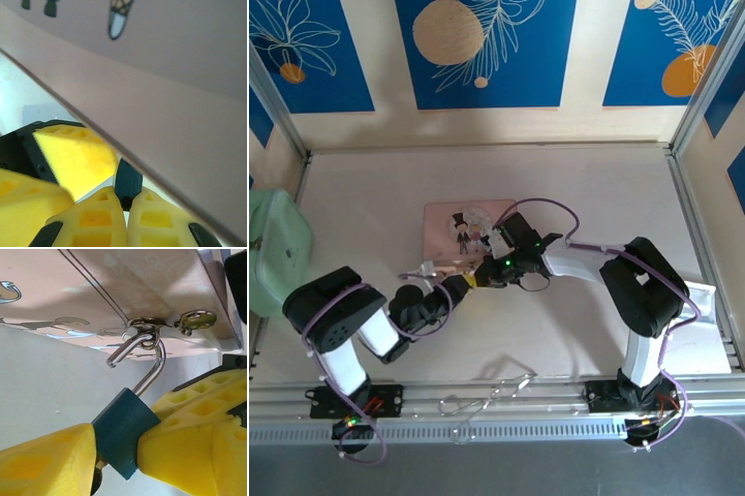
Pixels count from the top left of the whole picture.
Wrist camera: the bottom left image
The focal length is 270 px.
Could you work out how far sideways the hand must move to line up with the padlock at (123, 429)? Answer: 1.0 centimetres to the left
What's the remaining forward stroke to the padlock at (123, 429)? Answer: around 0.6 centimetres
